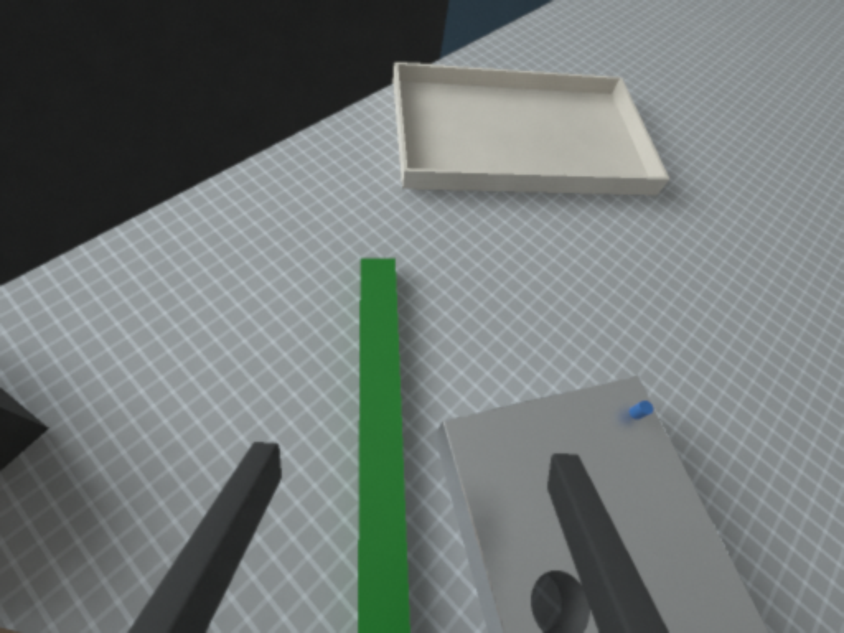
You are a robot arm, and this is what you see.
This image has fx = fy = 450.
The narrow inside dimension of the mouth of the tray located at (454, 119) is 8.8 cm.
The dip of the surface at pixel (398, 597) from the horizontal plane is 0 degrees.
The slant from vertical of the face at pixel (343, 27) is 0 degrees.
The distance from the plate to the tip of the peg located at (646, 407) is 0.7 cm.
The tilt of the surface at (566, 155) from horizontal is 0 degrees.
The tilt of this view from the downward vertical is 30 degrees.
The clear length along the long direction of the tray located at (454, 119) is 14.5 cm.
